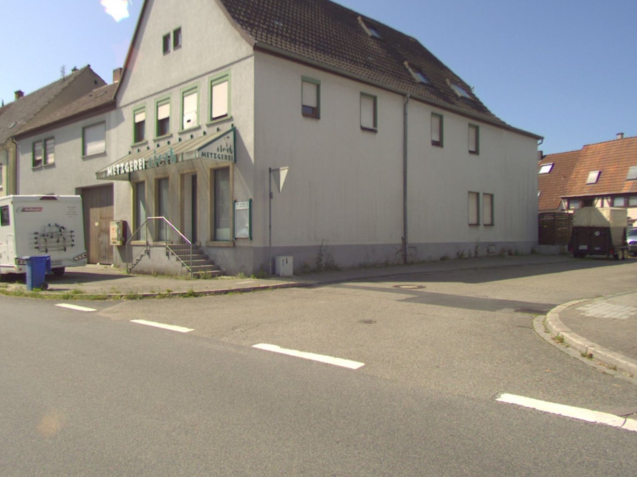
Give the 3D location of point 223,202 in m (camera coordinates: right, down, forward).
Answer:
(-3.24, -1.19, 15.09)

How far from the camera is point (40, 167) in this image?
913 inches

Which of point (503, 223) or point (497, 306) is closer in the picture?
point (497, 306)

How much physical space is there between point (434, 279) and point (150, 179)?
10.9m

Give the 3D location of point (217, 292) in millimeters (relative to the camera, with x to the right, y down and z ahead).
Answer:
(-2424, 1262, 10723)

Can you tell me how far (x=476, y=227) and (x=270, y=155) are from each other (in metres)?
12.8

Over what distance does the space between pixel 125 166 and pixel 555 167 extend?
4735 cm

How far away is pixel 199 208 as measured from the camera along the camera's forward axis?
1511cm

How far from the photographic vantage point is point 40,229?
13.9 meters

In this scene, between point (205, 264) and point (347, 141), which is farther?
point (347, 141)

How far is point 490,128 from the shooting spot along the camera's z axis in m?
24.0

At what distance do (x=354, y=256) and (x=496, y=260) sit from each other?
29.7 ft

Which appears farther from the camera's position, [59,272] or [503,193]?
[503,193]

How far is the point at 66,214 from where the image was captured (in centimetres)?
1457

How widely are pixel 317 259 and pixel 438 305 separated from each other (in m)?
6.76

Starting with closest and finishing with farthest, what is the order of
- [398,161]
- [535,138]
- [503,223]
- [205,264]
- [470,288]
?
1. [470,288]
2. [205,264]
3. [398,161]
4. [503,223]
5. [535,138]

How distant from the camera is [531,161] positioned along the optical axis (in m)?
27.3

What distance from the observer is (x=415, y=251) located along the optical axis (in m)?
19.4

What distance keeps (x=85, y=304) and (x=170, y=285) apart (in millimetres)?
2807

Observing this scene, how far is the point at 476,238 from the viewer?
22846 millimetres

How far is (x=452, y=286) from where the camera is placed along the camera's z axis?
38.9ft

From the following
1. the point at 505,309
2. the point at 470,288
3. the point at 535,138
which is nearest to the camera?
the point at 505,309

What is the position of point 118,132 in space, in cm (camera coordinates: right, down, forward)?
(-864, -444, 1870)
